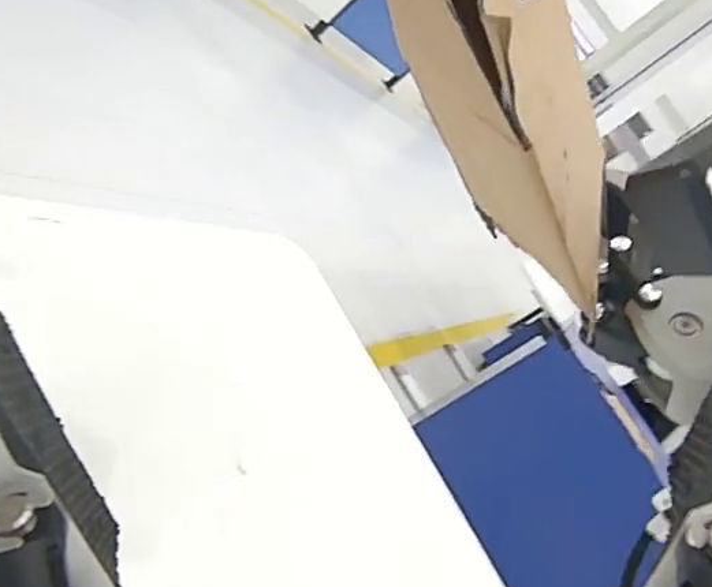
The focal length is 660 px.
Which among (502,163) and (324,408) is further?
(324,408)

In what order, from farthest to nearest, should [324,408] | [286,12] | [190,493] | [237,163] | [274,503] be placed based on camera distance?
[286,12] → [237,163] → [324,408] → [274,503] → [190,493]

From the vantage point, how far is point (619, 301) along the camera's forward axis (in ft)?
0.87

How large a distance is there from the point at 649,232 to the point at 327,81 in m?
4.25

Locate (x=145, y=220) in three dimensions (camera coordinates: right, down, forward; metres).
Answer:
(-0.179, -0.062, 0.566)

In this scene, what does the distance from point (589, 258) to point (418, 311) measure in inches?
115.89

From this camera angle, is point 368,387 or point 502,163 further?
point 368,387

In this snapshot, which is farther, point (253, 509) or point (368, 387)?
point (368, 387)

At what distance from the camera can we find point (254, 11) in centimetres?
383.2

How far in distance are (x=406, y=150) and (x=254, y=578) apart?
4568 mm

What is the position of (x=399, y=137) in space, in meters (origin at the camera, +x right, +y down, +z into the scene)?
(0.326, -1.150, 4.913)

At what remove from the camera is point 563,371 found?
1.17m

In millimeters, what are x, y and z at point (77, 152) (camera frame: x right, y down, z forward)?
(-734, -372, 1758)

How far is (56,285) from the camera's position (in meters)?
0.44

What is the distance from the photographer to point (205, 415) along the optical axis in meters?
0.48

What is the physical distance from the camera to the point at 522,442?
120.3cm

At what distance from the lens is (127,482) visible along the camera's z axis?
390 millimetres

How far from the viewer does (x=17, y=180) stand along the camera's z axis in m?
1.51

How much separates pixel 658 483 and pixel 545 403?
0.776 ft

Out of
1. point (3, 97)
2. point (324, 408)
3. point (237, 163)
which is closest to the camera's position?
point (324, 408)

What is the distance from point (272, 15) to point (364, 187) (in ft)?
4.53

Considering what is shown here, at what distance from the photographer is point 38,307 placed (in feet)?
1.37

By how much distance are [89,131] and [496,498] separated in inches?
57.23
